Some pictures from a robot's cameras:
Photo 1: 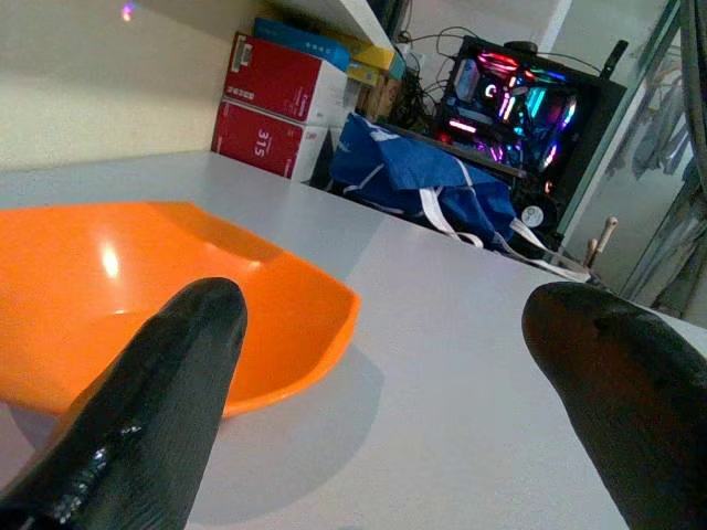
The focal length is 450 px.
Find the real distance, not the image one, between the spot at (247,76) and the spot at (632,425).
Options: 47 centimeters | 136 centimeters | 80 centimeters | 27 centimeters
80 centimeters
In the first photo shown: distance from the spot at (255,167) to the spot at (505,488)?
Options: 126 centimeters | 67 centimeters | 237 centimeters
67 centimeters
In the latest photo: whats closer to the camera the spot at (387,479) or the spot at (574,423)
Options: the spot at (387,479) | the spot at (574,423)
the spot at (574,423)
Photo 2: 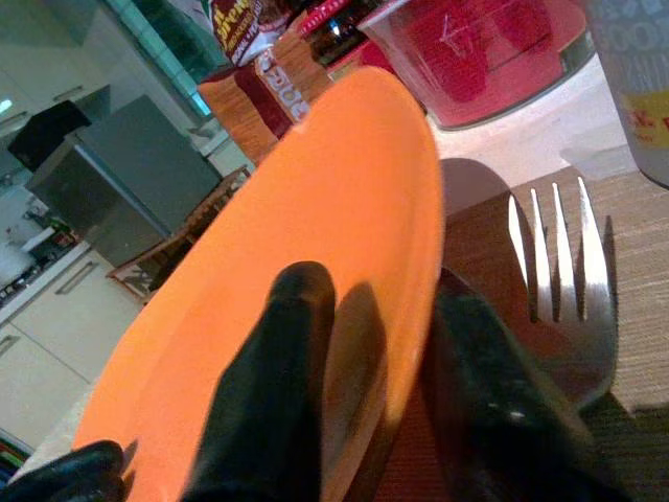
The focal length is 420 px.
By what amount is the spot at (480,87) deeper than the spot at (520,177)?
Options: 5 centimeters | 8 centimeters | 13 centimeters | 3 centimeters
5 centimeters
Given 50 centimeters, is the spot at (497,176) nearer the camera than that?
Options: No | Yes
Yes
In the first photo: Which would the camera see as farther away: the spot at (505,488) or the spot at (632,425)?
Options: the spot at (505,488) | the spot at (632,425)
the spot at (505,488)
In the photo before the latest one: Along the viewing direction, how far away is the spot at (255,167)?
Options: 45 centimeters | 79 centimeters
79 centimeters
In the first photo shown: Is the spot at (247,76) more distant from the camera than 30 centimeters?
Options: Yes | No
Yes
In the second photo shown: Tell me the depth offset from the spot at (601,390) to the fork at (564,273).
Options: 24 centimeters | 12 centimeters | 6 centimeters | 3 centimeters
3 centimeters
